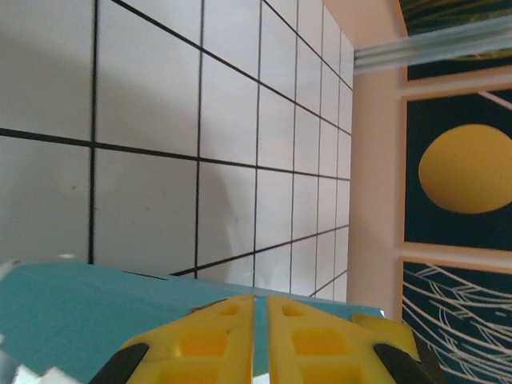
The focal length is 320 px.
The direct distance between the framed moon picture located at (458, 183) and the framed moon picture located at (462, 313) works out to 26 centimetres.
